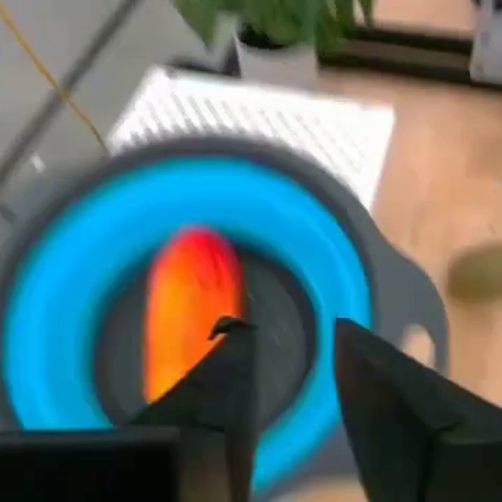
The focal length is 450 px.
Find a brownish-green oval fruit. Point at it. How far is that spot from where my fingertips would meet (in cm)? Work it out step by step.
Where the fingertips would meet: pixel (292, 334), depth ~ 11.0 cm
Brownish-green oval fruit: pixel (492, 269), depth ~ 38.9 cm
Forward = object depth - fingertip depth = 38.9 - 11.0 = 27.9 cm
Right of the fingertips ~ 20.0 cm
Down from the fingertips ~ -0.7 cm
Distance = sqrt(forward**2 + right**2 + down**2) = sqrt(27.9**2 + 20.0**2 + (-0.7)**2) = 34.3 cm
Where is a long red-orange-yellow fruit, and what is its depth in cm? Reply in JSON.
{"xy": [195, 269], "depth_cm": 24.4}
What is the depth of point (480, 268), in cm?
39.2
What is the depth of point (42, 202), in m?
0.25
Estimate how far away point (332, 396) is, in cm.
20.8
